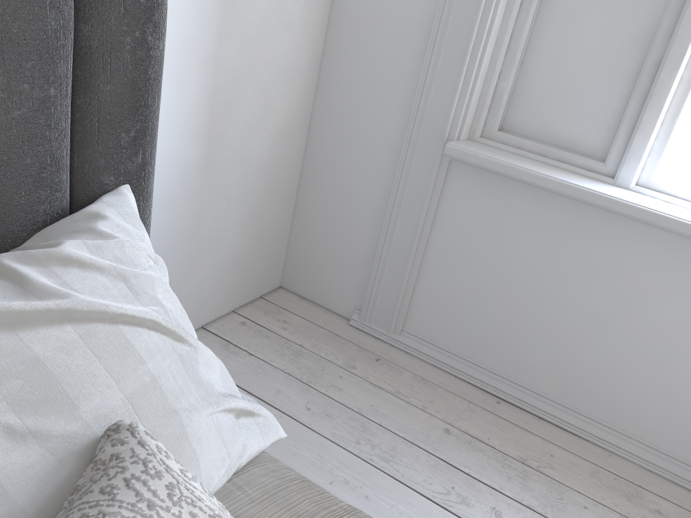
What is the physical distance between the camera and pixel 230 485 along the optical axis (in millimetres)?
869

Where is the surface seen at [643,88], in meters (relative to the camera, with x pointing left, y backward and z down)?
(-0.89, -1.79, -0.51)

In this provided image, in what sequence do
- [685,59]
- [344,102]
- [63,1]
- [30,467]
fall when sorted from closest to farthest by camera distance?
[30,467] < [63,1] < [685,59] < [344,102]

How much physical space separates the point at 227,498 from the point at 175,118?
115cm

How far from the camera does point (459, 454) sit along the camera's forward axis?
1.83 meters

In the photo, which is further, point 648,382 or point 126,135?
point 648,382

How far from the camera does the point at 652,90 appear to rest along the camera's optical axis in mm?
1762

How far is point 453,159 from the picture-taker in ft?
6.58

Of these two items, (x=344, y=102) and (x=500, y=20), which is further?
(x=344, y=102)

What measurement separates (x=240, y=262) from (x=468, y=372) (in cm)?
94

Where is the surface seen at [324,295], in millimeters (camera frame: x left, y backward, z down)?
(88, -2473, 158)

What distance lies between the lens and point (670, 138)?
1.79 m

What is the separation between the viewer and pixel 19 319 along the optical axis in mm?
668

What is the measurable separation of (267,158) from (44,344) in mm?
1531

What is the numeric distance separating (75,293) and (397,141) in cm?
157

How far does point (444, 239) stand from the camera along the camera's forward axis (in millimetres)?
2140

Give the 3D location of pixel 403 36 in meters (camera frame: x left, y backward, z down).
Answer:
(-0.20, -2.02, -0.74)

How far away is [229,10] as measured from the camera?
170cm

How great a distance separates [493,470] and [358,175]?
3.68ft

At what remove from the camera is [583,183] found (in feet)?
5.97

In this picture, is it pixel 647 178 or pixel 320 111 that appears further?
pixel 320 111

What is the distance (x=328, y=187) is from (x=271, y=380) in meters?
0.78

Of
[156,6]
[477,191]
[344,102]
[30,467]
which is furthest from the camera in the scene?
[344,102]
